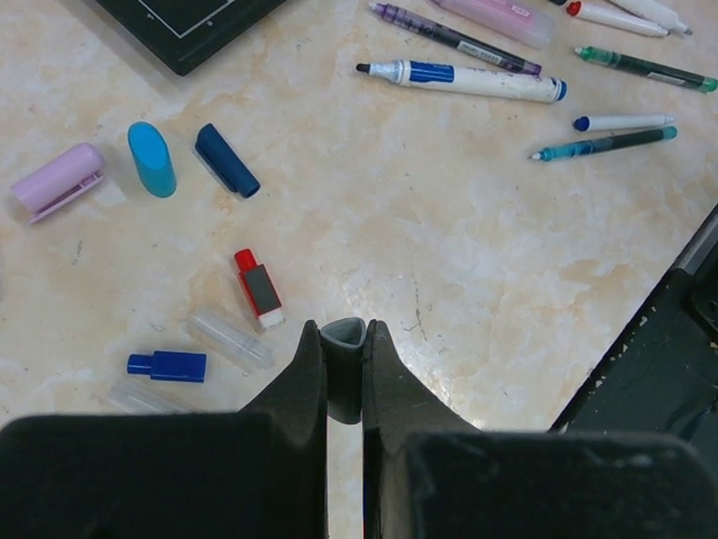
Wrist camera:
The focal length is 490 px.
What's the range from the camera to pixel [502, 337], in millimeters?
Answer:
272 millimeters.
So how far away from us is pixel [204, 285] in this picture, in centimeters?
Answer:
23.7 centimeters.
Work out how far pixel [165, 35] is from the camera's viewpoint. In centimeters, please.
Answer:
24.2 centimeters.
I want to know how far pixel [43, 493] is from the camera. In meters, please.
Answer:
0.030 meters.
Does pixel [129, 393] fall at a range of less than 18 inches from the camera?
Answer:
Yes.
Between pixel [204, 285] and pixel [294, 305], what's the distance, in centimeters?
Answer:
4.5 centimeters.
